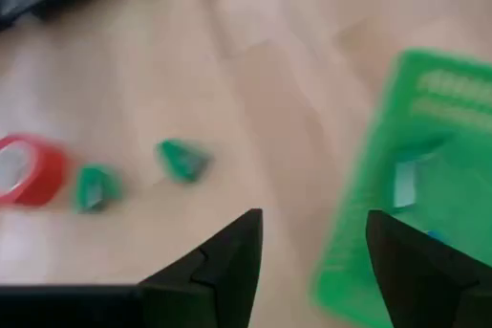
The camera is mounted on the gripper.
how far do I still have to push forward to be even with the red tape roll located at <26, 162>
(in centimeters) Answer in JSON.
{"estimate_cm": 14.6}

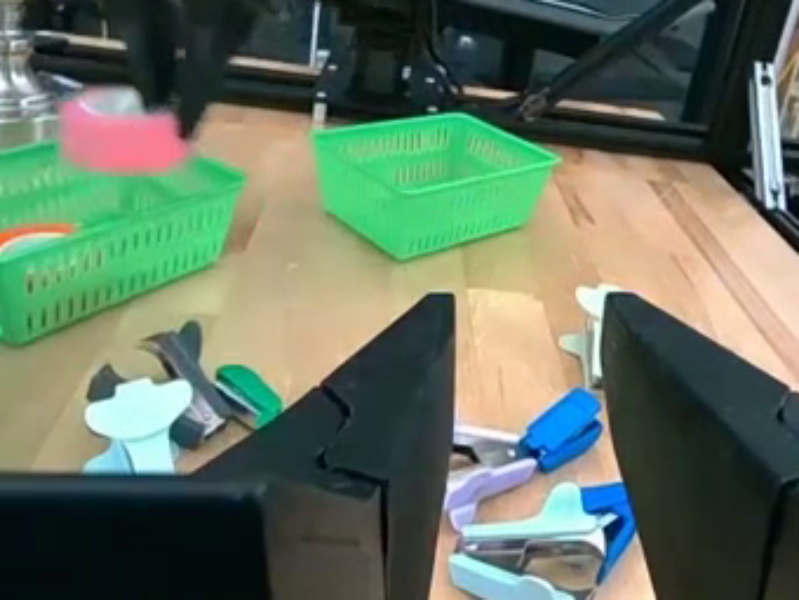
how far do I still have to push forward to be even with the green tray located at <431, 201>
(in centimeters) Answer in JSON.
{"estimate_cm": 36.7}

